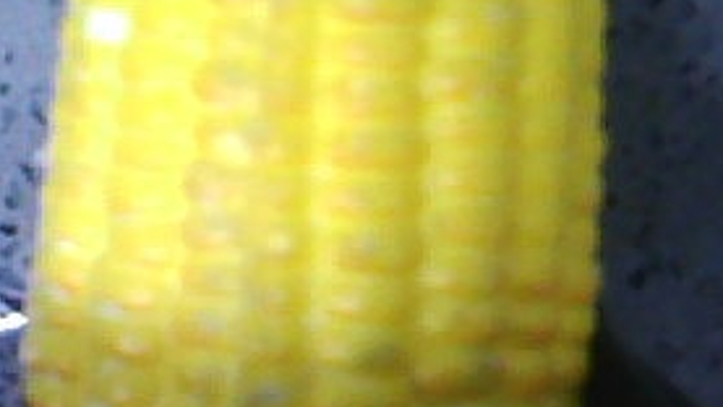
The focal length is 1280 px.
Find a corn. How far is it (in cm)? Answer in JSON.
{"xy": [311, 298], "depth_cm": 9.1}
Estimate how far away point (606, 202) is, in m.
0.142
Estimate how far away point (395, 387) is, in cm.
9.1
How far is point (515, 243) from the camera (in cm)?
9.5
